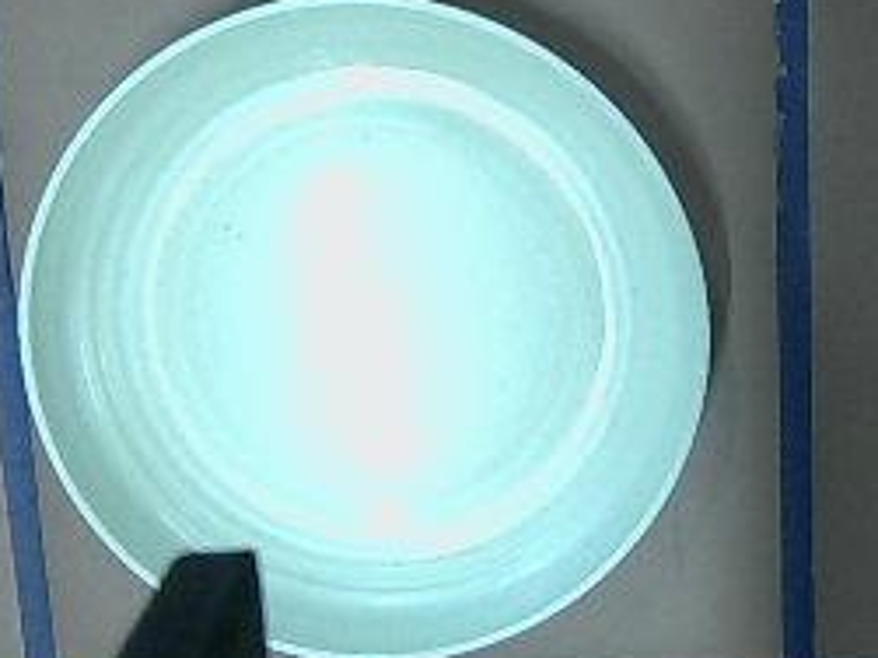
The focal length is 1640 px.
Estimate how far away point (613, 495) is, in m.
0.484
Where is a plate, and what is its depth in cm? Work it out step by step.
Location: (369, 327)
Edge pixels: (62, 164), (672, 485)
Apparent span = sqrt((672 - 62)^2 + (485 - 164)^2) = 689 px
Actual span ≈ 19.6 cm
Distance from the camera = focal length * actual span / apparent span = 1640 * 19.6 / 689 = 46.7 cm
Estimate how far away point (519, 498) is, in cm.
49.3
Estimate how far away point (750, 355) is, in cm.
49.2
